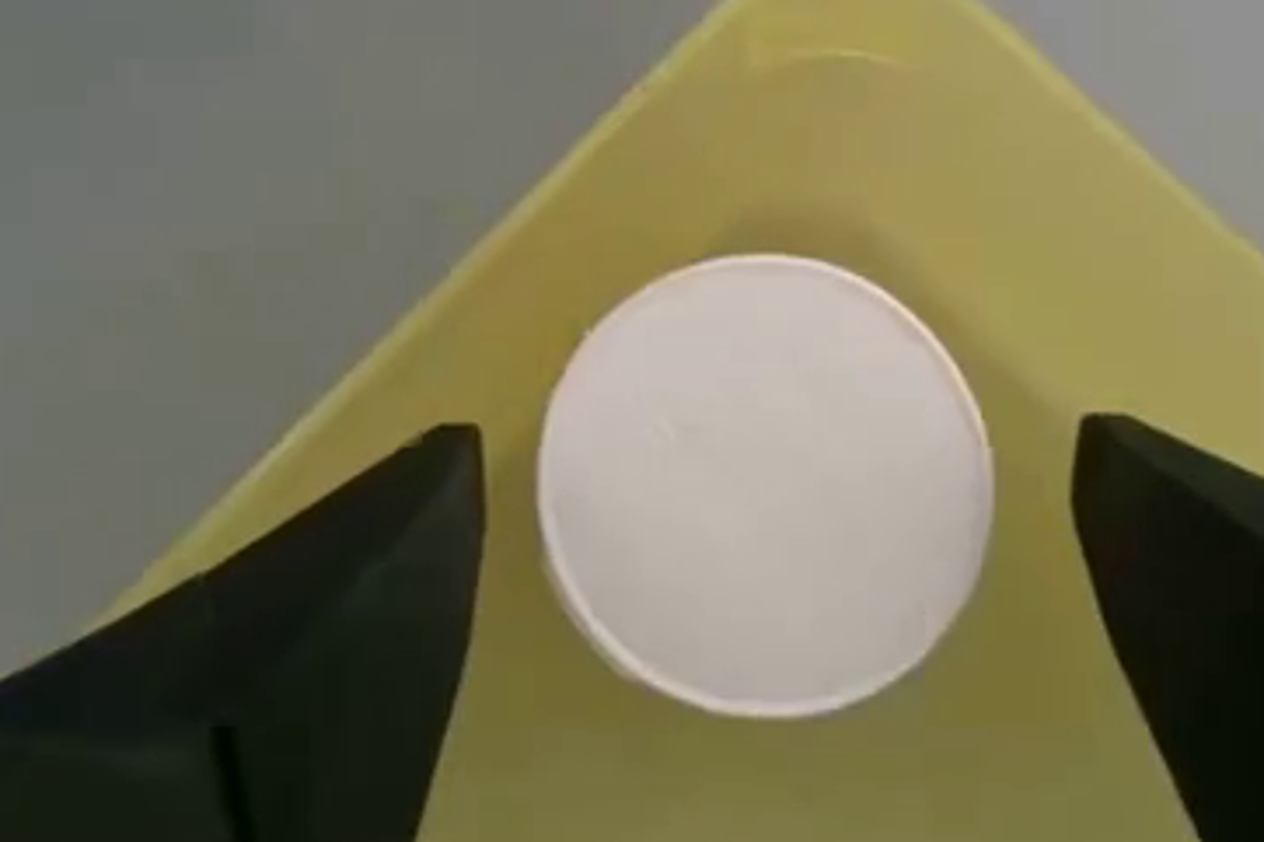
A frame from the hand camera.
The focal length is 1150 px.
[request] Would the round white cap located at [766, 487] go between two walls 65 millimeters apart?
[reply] yes
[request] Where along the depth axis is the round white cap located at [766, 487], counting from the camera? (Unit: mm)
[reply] Maybe 115 millimeters.
